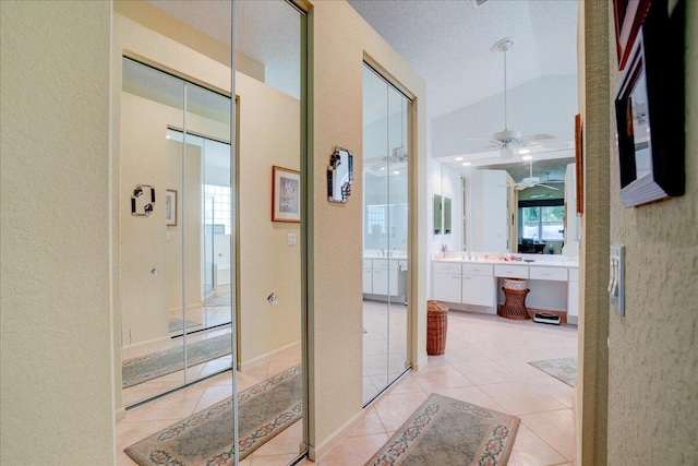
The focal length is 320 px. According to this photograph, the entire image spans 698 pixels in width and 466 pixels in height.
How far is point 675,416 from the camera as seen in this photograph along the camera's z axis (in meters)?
0.37

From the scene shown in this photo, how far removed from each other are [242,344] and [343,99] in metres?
1.57

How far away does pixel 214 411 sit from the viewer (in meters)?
1.56

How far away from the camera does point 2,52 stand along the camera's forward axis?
74cm

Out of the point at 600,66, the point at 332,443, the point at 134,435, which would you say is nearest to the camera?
the point at 600,66

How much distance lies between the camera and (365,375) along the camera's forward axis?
8.70 feet

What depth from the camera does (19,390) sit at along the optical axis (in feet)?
2.47

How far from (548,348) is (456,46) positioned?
139 inches

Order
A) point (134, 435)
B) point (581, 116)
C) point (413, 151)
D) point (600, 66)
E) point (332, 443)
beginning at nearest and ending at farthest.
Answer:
point (600, 66) < point (134, 435) < point (581, 116) < point (332, 443) < point (413, 151)

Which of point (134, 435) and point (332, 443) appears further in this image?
point (332, 443)

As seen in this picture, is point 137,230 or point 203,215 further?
point 203,215

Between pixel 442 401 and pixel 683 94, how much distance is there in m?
2.62

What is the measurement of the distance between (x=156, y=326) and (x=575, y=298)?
188 inches

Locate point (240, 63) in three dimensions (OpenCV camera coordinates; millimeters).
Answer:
(-576, -897, 1685)

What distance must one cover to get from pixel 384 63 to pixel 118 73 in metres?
1.81

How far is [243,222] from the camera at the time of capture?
1.75 metres

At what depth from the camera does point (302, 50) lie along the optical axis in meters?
1.82

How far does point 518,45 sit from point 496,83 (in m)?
0.86

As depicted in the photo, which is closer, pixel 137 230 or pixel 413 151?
pixel 137 230

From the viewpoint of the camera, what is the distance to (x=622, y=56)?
0.61 metres

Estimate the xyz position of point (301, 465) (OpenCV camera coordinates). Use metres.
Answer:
(-0.26, 1.29, 1.76)

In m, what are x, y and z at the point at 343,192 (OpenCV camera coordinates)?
(-0.04, -0.25, 1.99)

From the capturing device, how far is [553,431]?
2.09 m
